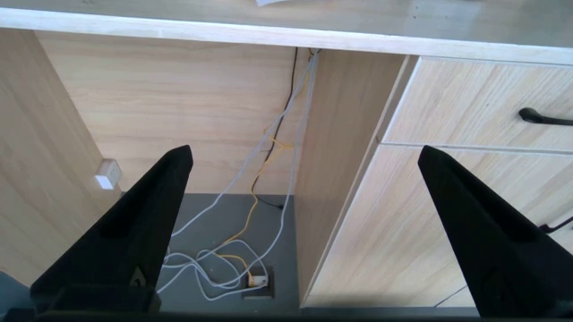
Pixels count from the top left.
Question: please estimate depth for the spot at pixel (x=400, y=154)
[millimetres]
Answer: 409 mm

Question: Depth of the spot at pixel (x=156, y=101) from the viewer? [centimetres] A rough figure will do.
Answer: 92 cm

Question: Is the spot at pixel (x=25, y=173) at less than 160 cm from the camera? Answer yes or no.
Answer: yes

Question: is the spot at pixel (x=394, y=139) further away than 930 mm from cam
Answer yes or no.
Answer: no

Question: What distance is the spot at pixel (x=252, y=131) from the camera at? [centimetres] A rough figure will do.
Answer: 101 cm

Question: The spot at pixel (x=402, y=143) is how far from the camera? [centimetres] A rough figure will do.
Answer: 39 cm

